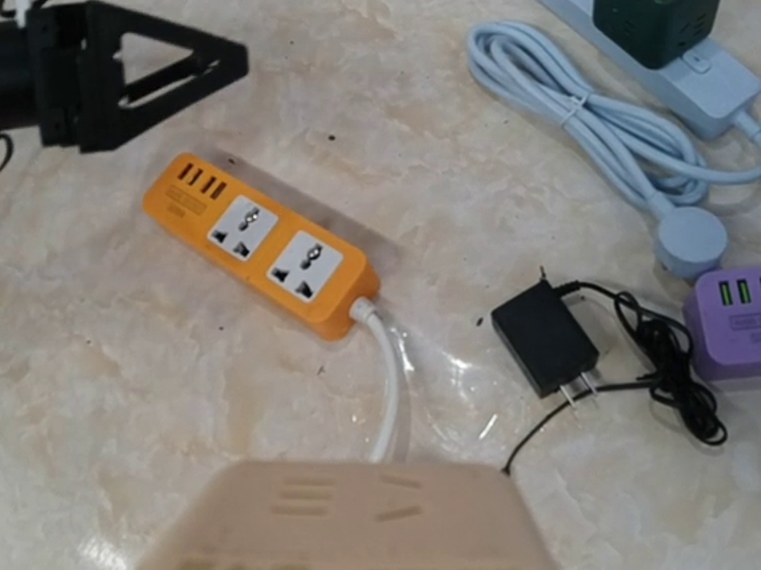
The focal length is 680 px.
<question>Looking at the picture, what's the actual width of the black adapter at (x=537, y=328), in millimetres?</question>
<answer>36 mm</answer>
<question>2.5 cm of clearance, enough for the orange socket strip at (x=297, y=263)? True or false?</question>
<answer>False</answer>
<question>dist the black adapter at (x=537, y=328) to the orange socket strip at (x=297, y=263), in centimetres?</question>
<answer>13.4 cm</answer>
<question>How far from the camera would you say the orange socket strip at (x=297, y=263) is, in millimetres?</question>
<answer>378 mm</answer>
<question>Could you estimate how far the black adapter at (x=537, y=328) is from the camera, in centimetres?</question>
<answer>33.4 cm</answer>
